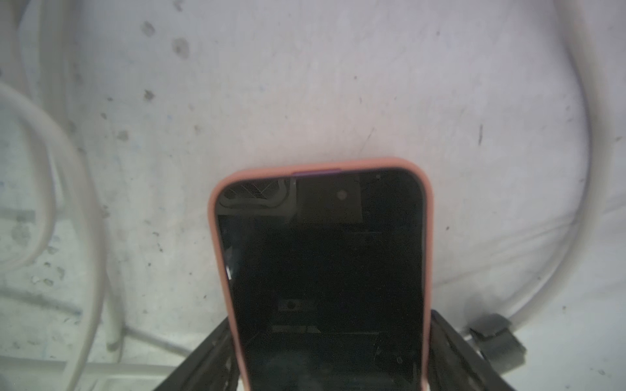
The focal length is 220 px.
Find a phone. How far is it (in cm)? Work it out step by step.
Pixel: (307, 294)
Endpoints: (220, 276), (430, 273)
Span in the image = √((430 - 220)² + (276 - 273)²) = 210 px
Actual span ≈ 7.0 cm
Distance from the camera = focal length × actual span / span in the image = 220 × 7.0 / 210 = 7.3 cm
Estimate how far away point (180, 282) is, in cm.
8.7
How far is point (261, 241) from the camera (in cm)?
7.2
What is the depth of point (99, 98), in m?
0.07
